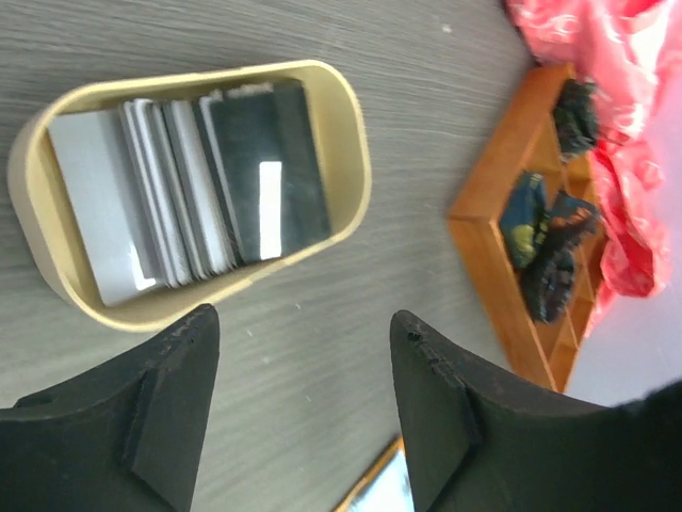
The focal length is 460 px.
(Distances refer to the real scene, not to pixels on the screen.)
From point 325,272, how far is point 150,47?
0.593 feet

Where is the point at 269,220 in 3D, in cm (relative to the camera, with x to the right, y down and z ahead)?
(-3.8, -1.9, 24.1)

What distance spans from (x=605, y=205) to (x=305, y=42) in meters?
0.552

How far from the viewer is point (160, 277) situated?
0.220 m

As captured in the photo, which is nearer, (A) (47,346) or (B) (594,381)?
(A) (47,346)

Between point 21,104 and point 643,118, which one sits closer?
point 21,104

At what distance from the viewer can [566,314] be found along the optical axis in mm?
605

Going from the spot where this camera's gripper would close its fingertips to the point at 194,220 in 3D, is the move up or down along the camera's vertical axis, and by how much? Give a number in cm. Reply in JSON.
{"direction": "up", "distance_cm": 3.6}

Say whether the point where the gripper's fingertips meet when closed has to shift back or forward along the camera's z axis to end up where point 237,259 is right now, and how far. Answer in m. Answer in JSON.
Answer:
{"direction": "forward", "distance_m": 0.090}

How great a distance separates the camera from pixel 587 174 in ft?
2.058

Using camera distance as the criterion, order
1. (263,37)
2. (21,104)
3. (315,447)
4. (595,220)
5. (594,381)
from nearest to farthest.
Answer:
(21,104) < (263,37) < (315,447) < (595,220) < (594,381)

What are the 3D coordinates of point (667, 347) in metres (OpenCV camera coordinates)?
(0.485, 0.136, 0.713)

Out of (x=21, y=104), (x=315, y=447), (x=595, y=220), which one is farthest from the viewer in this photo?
(x=595, y=220)

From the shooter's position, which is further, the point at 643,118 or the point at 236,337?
the point at 643,118

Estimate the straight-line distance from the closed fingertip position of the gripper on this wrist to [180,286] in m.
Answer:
0.103

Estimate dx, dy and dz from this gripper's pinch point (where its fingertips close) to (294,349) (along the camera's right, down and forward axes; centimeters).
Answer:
(-2.0, 4.6, 16.8)

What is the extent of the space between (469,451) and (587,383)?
832mm

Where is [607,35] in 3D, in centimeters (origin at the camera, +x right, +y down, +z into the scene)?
(28.7, -23.8, 51.5)

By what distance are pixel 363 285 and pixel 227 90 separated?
0.192 meters

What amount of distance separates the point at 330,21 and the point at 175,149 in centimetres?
16.9

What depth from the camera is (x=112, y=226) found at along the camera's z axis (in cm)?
20.3

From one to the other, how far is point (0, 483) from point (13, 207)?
0.179m

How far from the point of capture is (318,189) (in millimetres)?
256

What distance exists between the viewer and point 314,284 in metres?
0.327

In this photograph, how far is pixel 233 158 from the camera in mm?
226

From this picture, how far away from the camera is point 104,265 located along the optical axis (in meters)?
0.202

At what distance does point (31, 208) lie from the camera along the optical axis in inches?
6.37
